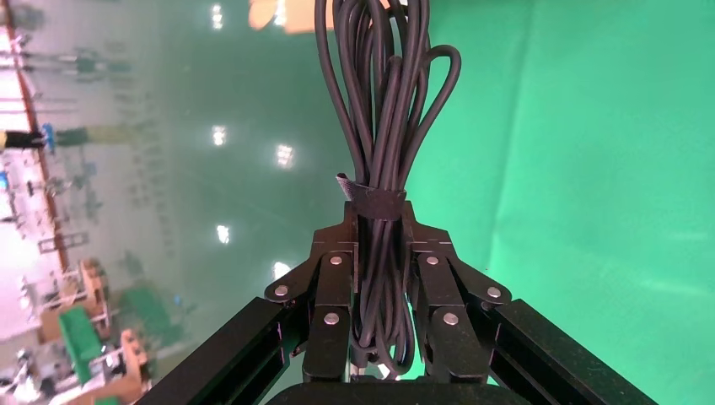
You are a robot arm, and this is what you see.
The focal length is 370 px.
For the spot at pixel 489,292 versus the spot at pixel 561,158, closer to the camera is the spot at pixel 489,292.
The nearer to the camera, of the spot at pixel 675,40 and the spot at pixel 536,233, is the spot at pixel 675,40.
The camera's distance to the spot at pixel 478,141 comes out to 13 inches.
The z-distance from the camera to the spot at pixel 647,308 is 11 inches.
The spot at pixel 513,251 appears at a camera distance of 14 inches.
